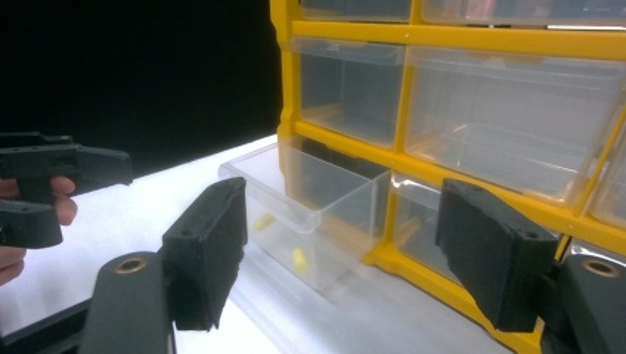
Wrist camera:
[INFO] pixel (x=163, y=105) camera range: 48.8 centimeters
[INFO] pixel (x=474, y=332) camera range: 25.0 centimeters
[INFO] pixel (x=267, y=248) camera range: 30.9 centimeters
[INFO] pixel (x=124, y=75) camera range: 44.1 centimeters
